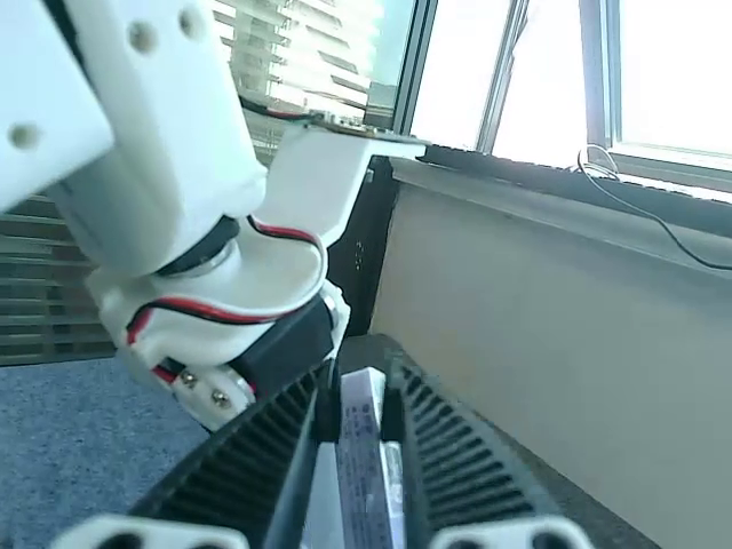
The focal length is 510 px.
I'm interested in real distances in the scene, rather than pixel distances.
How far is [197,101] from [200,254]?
4.0 centimetres

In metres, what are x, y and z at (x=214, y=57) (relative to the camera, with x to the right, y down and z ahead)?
(-0.030, -0.040, 0.096)

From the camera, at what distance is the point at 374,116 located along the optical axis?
2.422ft

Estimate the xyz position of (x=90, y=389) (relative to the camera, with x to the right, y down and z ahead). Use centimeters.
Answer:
(-29.3, 11.7, 52.8)

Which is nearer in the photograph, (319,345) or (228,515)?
(228,515)

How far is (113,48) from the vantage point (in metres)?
0.082

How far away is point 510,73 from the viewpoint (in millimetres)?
831

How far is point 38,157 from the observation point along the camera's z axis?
0.080m

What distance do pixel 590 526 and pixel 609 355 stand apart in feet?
0.501

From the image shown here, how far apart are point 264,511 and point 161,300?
55 mm

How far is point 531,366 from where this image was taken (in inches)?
22.06

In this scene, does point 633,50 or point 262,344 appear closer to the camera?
point 262,344

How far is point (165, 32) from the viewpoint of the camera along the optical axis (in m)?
0.087

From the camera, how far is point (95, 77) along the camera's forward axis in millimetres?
84

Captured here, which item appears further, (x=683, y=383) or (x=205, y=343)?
(x=683, y=383)

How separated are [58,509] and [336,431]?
0.361m

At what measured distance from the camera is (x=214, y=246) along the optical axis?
12.7cm

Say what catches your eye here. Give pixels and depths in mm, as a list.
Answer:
- white block [365,470]: 117 mm
